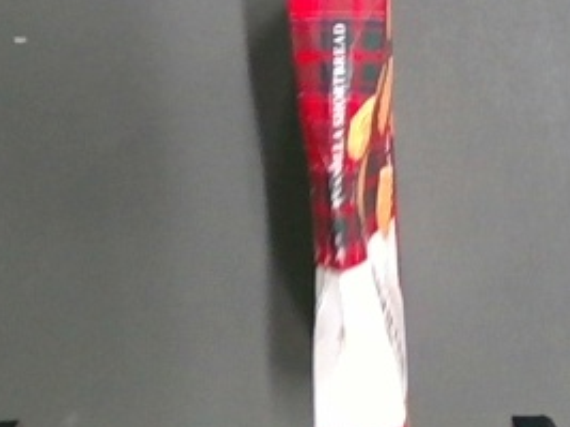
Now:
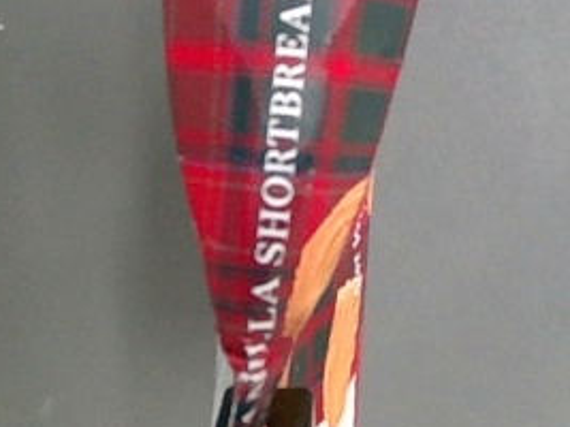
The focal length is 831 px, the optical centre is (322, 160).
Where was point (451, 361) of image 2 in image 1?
[475, 359]
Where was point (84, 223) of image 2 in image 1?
[107, 232]
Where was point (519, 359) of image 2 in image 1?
[542, 354]
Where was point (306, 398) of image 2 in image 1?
on the gripper
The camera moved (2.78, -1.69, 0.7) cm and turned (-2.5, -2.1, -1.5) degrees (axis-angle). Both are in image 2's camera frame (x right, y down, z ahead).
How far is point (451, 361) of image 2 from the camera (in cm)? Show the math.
Match in image 1: (475, 359)
Lens distortion: small
Corrected for the turn = (475, 359) rotated by (2.5, 2.1, 1.5) degrees = (500, 327)
Parallax in x = 500 − 451 = 49 px
Pixels from centre = 500 − 322 = 178 px
Depth = (focal length × move right − pixels from centre × move ahead) / parallax = (831 × 2.78 − 178 × 0.7) / 49 = (2310.18 − 124.6) / 49 = 2185.58 / 49 = 44.6 cm
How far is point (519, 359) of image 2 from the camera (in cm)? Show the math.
Match in image 1: (542, 354)
Lens distortion: small
Corrected for the turn = (542, 354) rotated by (2.5, 2.1, 1.5) degrees = (568, 324)
Parallax in x = 568 − 519 = 49 px
Pixels from centre = 568 − 322 = 246 px
Depth = (focal length × move right − pixels from centre × move ahead) / parallax = (831 × 2.78 − 246 × 0.7) / 49 = (2310.18 − 172.2) / 49 = 2137.98 / 49 = 43.6 cm
